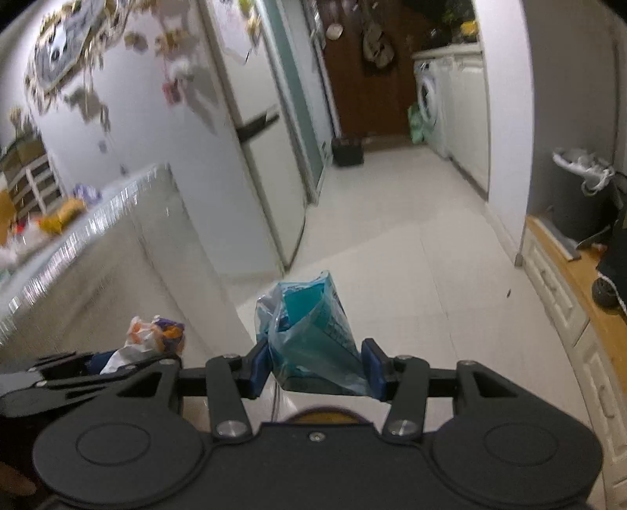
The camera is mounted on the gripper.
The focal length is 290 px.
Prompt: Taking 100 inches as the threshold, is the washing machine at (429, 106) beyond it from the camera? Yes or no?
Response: no

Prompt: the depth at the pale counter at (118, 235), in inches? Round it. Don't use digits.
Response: fourteen inches

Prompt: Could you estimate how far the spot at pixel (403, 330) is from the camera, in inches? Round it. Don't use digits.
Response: thirty-eight inches

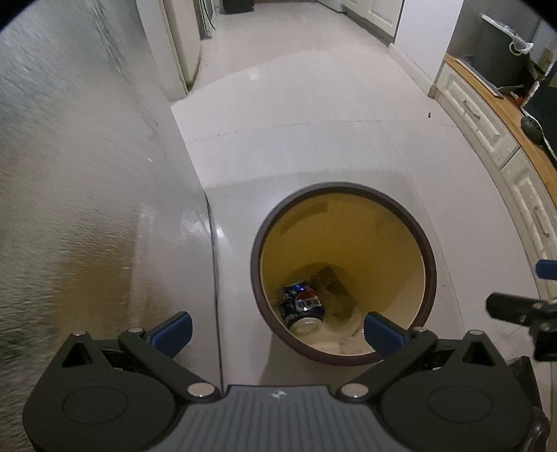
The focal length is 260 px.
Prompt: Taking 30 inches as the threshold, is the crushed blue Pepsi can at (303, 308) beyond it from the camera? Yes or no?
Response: no

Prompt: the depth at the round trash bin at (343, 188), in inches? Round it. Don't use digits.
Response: fourteen inches

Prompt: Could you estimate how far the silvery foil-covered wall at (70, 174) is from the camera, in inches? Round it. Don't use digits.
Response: five inches

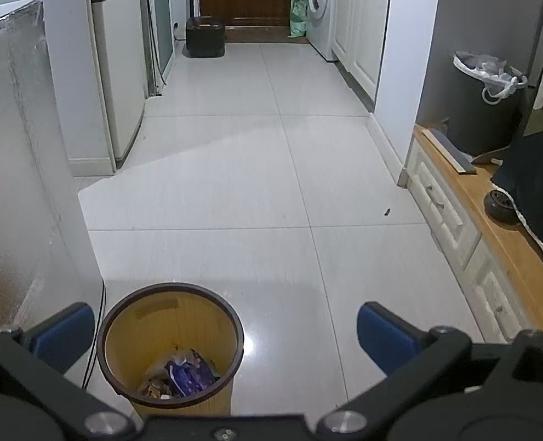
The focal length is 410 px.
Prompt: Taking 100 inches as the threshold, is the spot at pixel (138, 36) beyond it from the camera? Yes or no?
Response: no

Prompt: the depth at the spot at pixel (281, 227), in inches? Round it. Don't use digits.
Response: forty-nine inches

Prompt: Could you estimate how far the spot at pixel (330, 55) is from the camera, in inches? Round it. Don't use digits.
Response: ninety-five inches

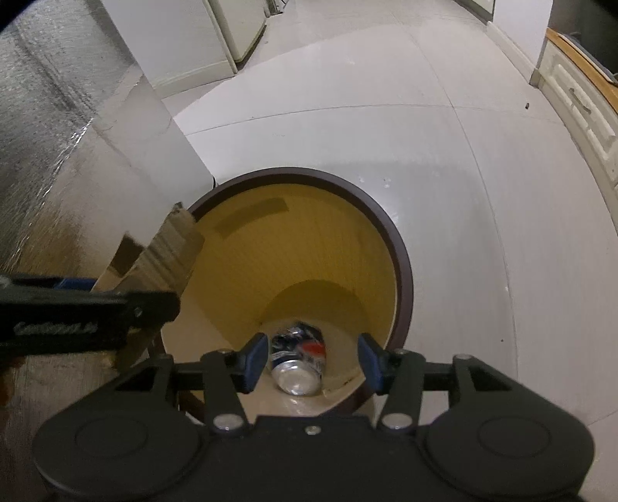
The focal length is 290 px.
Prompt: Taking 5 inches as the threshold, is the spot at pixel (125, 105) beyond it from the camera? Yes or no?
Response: yes

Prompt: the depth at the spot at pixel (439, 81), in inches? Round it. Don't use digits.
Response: twenty-eight inches

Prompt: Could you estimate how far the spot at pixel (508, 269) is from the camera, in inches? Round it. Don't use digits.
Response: eighteen inches

